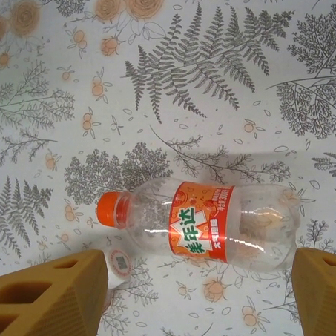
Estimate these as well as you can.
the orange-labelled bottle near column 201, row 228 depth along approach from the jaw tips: 9 centimetres
